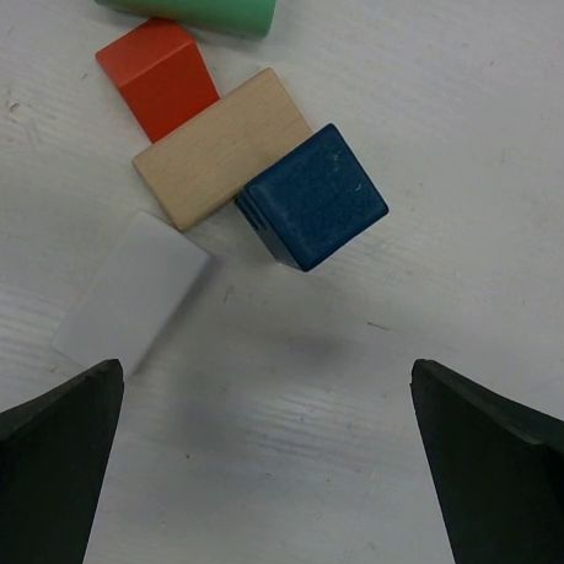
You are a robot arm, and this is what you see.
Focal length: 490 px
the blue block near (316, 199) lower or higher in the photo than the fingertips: higher
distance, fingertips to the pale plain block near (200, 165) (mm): 71
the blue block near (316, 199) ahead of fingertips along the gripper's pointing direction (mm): 22
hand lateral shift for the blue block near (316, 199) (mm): 12 right
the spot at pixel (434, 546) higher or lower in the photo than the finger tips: lower
